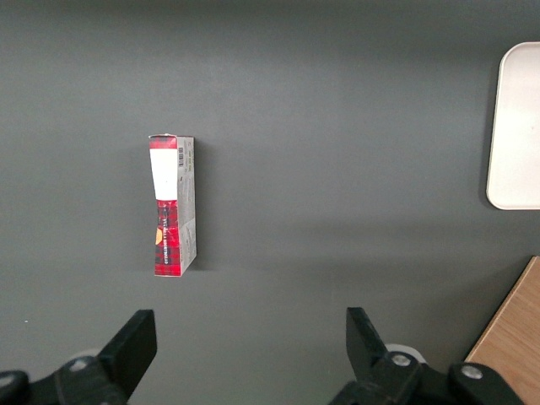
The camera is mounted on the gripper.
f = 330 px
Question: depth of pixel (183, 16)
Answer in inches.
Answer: Pixel (183, 16) is at a depth of 19.3 in.

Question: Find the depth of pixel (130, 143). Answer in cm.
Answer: From the lens, pixel (130, 143) is about 52.4 cm away.

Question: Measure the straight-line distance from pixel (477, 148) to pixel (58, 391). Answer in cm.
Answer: The distance of pixel (477, 148) from pixel (58, 391) is about 60.7 cm.

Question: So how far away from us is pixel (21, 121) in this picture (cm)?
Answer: Pixel (21, 121) lies at roughly 51.8 cm from the camera.

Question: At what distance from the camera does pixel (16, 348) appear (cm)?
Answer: The distance between the lens and pixel (16, 348) is 59.4 cm.

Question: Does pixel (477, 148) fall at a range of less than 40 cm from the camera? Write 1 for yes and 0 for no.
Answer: 0

